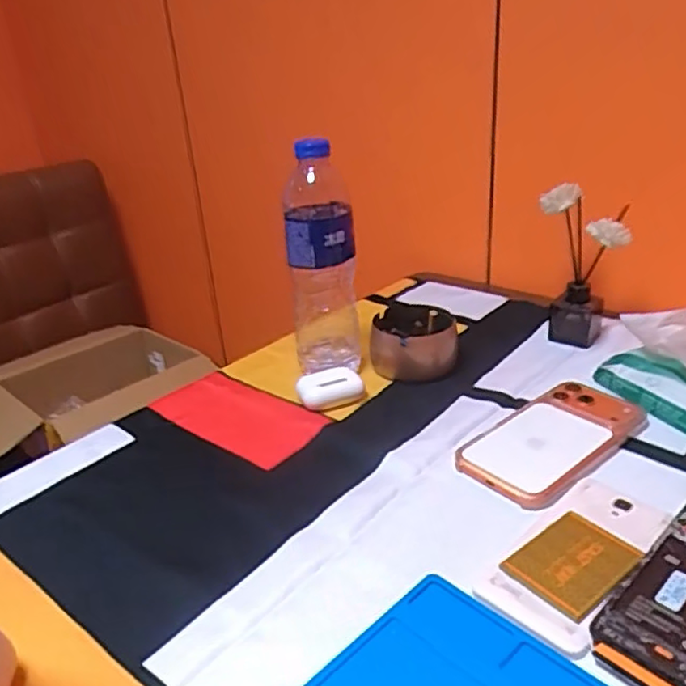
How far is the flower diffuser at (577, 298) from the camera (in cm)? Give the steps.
Opposite edges: (576, 183), (586, 348)
Real size across the line of sight: about 17.5 cm
Size in the image = sqrt((586 - 576)^2 + (348 - 183)^2) = 165 px
Focal length: about 640 px
Depth = focal length * real size / size in the image = 640 * 17.5 / 165 = 67.9 cm
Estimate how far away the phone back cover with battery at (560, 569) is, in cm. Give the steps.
Opposite edges: (615, 490), (525, 629)
Real size across the line of sight: about 10.5 cm
Size in the image = sqrt((615 - 525)^2 + (629 - 490)^2) = 166 px
Depth = focal length * real size / size in the image = 640 * 10.5 / 166 = 40.5 cm
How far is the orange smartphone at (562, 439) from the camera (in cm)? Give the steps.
Opposite edges: (489, 489), (626, 401)
Real size across the line of sight: about 13.1 cm
Size in the image = sqrt((626 - 489)^2 + (489 - 401)^2) = 163 px
Depth = focal length * real size / size in the image = 640 * 13.1 / 163 = 51.4 cm
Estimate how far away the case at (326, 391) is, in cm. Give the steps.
Opposite edges: (298, 396), (362, 380)
Real size across the line of sight: about 6.3 cm
Size in the image = sqrt((362 - 298)^2 + (396 - 380)^2) = 66 px
Depth = focal length * real size / size in the image = 640 * 6.3 / 66 = 61.1 cm
